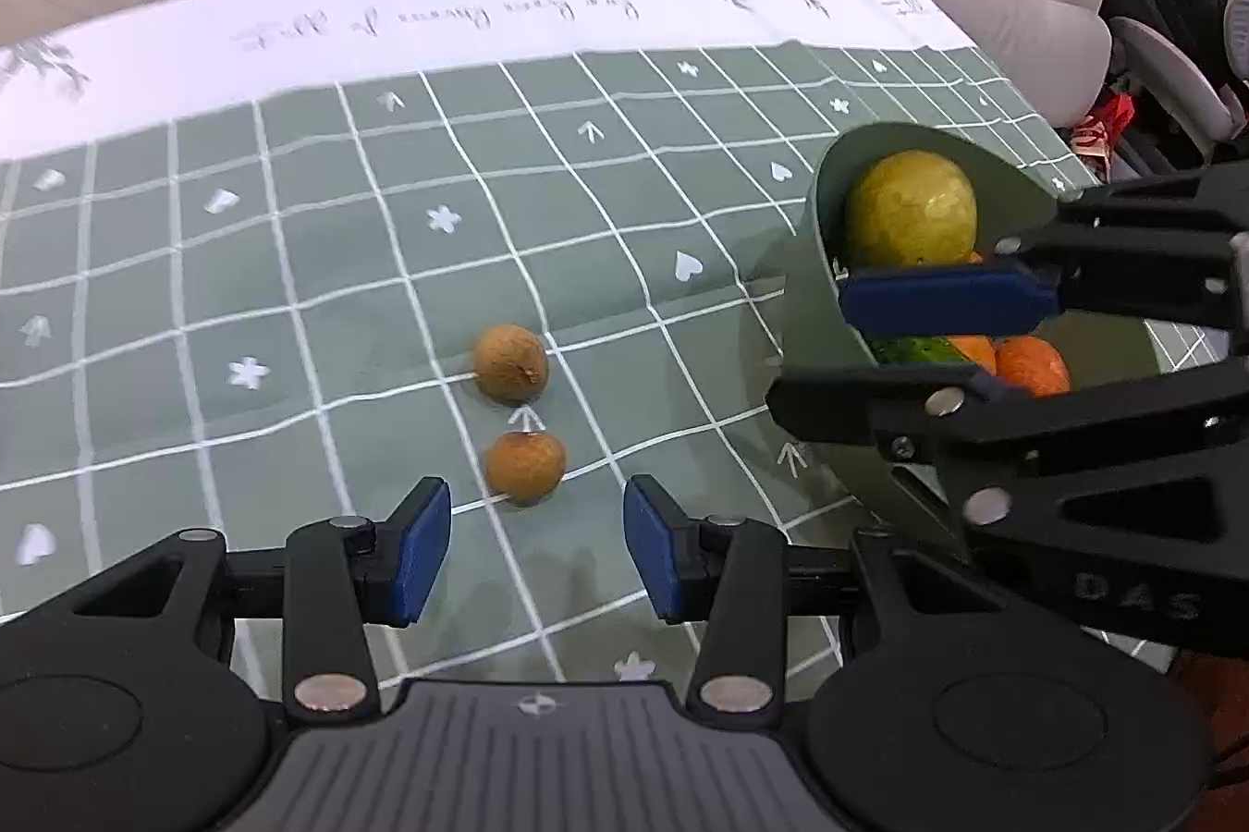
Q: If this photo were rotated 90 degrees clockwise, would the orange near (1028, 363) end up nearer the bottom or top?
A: bottom
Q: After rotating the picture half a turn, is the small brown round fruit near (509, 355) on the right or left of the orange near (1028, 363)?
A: right
